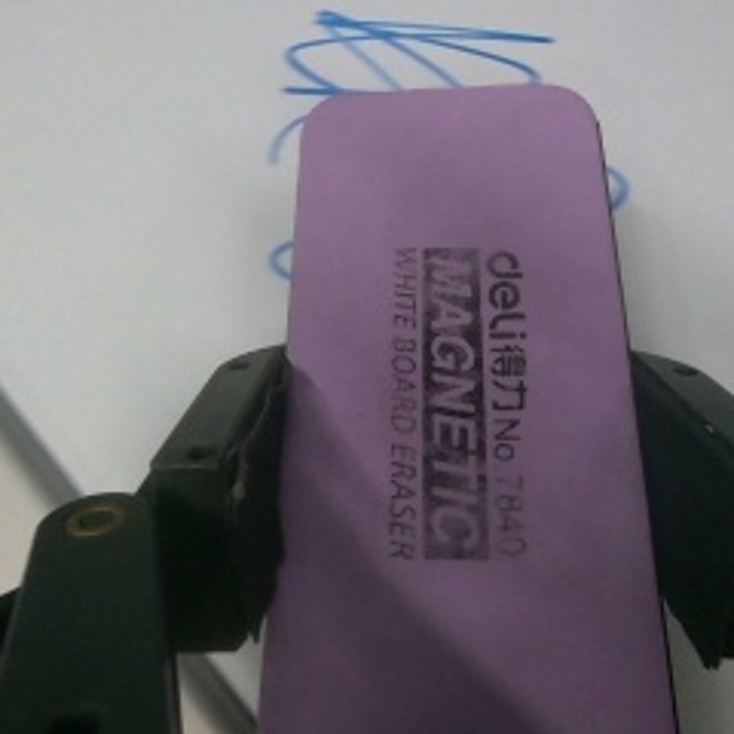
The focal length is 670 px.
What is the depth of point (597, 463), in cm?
8.4
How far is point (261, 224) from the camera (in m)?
0.141
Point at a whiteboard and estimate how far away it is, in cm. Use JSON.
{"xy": [53, 139], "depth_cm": 15.5}
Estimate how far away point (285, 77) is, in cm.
15.6
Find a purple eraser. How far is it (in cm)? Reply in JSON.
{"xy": [466, 619], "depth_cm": 7.9}
